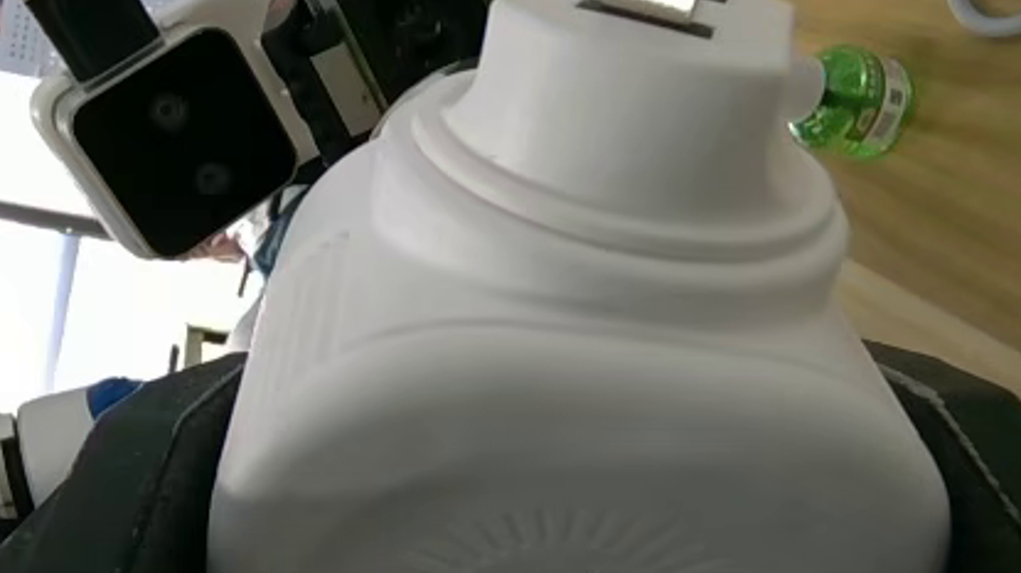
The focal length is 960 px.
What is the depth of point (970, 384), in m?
0.08
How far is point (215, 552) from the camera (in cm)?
7.2
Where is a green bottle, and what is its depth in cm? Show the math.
Pixel: (859, 119)
Edges: (843, 152), (868, 50)
Size in pixels = sqrt((868 - 843)**2 + (152 - 50)**2) = 105 px
True size ~ 4.4 cm
Depth = focal length * true size / size in pixels = 960 * 4.4 / 105 = 40.2 cm
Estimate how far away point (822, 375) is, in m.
0.07
